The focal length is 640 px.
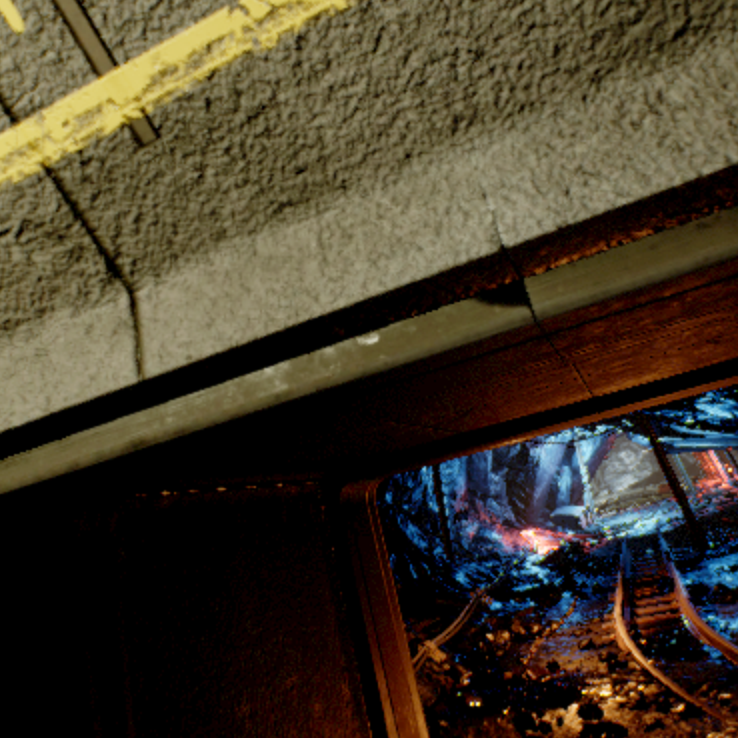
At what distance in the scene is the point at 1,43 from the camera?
0.62 m

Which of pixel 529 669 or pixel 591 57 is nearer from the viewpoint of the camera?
pixel 591 57

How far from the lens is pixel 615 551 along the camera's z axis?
16.3 m

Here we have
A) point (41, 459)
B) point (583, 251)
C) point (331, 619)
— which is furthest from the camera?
point (331, 619)

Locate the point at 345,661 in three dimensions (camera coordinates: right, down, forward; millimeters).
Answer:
(-79, 929, 2127)

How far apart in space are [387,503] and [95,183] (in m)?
14.0

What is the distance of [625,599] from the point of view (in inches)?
404

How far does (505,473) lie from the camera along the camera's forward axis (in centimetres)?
2420

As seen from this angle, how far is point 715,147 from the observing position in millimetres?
538

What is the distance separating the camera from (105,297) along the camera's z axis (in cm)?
76

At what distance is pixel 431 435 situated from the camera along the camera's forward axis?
1.97m

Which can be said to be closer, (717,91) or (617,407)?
(717,91)

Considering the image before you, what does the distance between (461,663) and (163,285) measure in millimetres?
9524

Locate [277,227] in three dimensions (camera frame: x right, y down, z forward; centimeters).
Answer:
(-10, -16, 69)

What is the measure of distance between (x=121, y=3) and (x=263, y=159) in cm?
19

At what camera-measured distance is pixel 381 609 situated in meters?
2.37

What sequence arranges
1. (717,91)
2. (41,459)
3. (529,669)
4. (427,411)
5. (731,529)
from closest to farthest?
(717,91)
(41,459)
(427,411)
(529,669)
(731,529)

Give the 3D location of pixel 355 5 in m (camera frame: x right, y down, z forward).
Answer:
(-0.01, -0.33, 0.56)

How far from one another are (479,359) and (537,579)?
14.7m

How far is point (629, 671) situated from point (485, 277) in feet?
25.2

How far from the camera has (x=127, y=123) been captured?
25.4 inches

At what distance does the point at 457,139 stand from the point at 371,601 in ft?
6.52
